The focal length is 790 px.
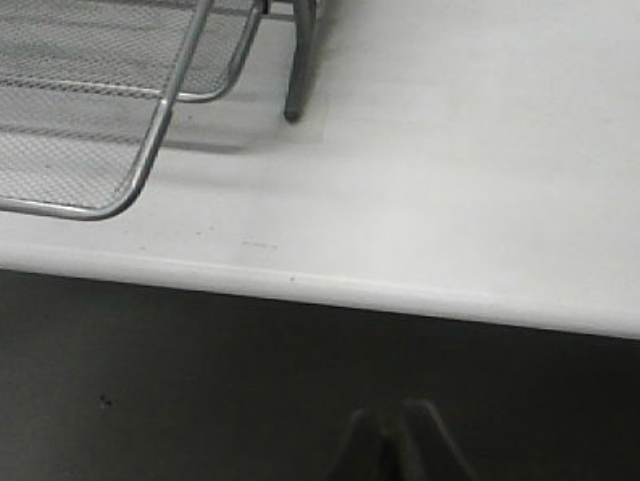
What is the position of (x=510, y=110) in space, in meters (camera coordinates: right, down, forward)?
(0.120, -0.082, 0.494)

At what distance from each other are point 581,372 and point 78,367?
77.4cm

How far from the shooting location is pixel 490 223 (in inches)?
17.84

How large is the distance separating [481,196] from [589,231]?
2.57 inches

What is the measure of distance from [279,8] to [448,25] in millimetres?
116

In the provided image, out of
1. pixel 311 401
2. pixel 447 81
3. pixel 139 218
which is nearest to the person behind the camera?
pixel 139 218

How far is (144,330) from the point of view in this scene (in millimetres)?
1272

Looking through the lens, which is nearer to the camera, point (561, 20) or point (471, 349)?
point (561, 20)

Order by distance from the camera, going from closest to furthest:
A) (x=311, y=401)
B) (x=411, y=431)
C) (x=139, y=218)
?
(x=411, y=431), (x=139, y=218), (x=311, y=401)

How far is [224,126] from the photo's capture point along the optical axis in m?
0.509

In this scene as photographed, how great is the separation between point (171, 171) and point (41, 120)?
99 millimetres

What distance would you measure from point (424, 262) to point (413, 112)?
4.31 inches

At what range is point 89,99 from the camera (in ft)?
1.743

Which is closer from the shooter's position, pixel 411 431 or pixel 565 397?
pixel 411 431

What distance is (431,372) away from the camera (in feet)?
3.822

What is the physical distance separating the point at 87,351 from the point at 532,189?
98.4 cm

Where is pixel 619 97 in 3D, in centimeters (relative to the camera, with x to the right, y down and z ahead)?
(18.9, -9.0, 49.1)

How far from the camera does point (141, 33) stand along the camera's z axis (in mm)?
555

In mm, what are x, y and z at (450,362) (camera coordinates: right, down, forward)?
(189, 177, 1139)

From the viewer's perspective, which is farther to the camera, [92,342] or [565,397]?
[92,342]

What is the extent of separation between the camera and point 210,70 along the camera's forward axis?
0.519 metres

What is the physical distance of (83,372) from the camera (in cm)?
127.6

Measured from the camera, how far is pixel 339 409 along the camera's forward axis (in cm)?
119.2
